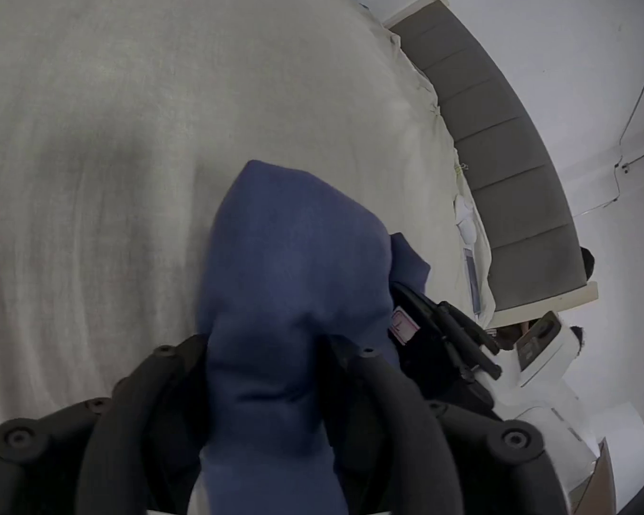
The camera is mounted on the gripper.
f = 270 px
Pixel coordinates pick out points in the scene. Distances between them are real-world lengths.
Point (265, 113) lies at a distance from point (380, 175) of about 166mm.
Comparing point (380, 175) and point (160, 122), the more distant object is point (380, 175).
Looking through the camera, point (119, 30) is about 79mm away.
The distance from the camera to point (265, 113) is 163mm.
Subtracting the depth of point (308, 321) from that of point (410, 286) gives 92mm.
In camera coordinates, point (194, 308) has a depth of 107mm.
